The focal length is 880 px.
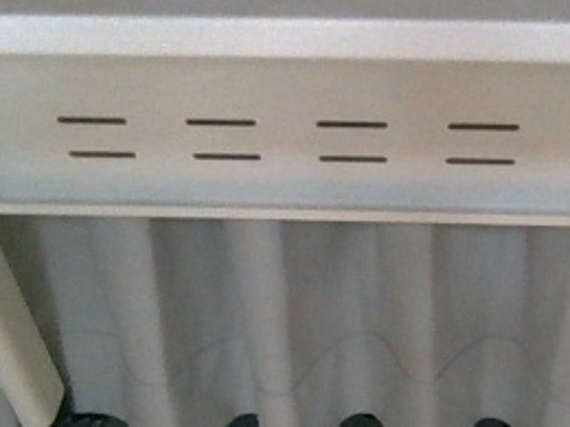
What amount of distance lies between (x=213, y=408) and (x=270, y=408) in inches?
3.10

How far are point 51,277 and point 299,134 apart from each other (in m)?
0.312

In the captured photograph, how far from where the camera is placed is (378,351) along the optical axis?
772mm

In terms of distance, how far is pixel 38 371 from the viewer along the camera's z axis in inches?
27.07

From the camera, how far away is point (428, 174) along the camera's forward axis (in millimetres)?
581

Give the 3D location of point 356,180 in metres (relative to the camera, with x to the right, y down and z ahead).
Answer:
(0.049, -0.022, 0.590)

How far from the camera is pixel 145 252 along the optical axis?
727mm

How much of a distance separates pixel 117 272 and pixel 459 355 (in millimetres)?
291

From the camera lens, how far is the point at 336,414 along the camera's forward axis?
816mm

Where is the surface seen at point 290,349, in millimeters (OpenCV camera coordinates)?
(6, 118, 759)

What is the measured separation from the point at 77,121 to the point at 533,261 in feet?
1.277

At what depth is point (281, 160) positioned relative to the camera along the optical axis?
585 millimetres

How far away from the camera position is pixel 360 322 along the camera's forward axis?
774 millimetres

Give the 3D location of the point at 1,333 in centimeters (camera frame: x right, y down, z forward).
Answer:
(-20.5, 8.8, 65.6)

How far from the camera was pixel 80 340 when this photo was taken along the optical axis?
80.3cm

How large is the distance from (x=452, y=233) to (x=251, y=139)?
9.16 inches

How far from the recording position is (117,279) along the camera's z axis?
738 millimetres
